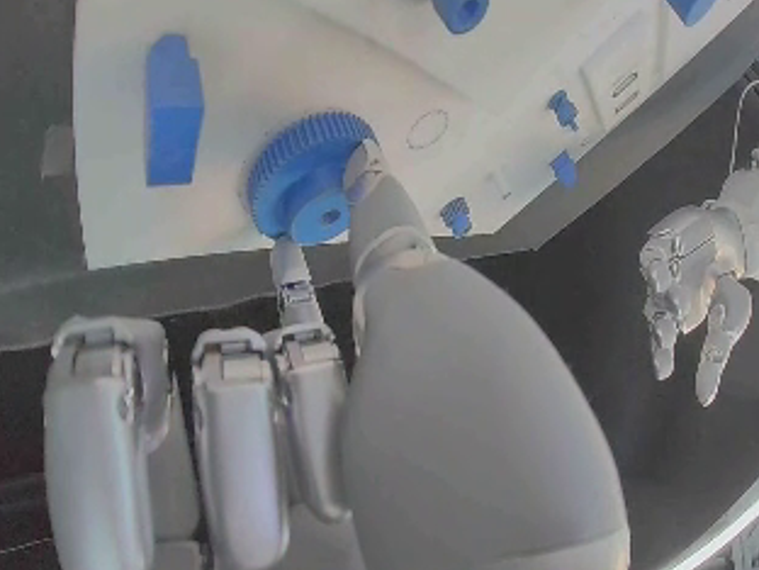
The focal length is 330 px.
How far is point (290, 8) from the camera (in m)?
0.074
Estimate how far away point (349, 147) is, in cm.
11.7
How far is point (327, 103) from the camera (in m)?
0.110
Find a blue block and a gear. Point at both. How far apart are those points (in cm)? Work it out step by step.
Blue block: pixel (173, 105), depth ~ 5.6 cm
Gear: pixel (305, 174), depth ~ 11.6 cm
Gap in the image plane ~ 1.6 cm
Depth gap = 11.6 - 5.6 = 6.0 cm
Total distance = sqrt(gap in the image plane**2 + depth gap**2) = sqrt(1.6**2 + 6.0**2) = 6.2 cm
